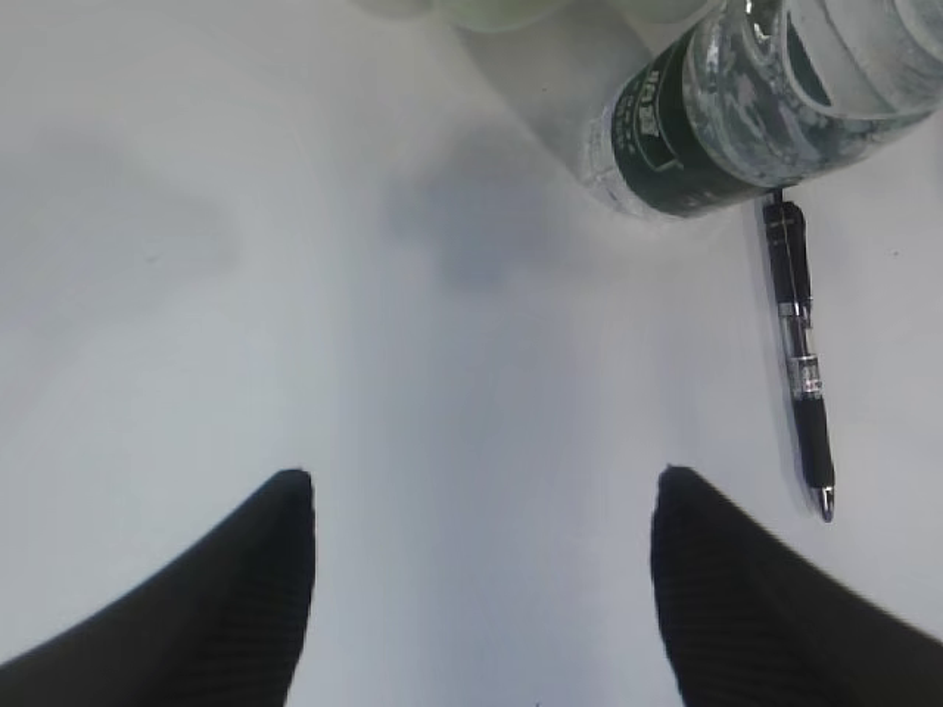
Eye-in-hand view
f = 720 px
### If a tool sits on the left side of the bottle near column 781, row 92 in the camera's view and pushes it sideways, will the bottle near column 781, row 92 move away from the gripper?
Yes.

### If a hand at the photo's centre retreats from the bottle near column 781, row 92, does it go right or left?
Left.

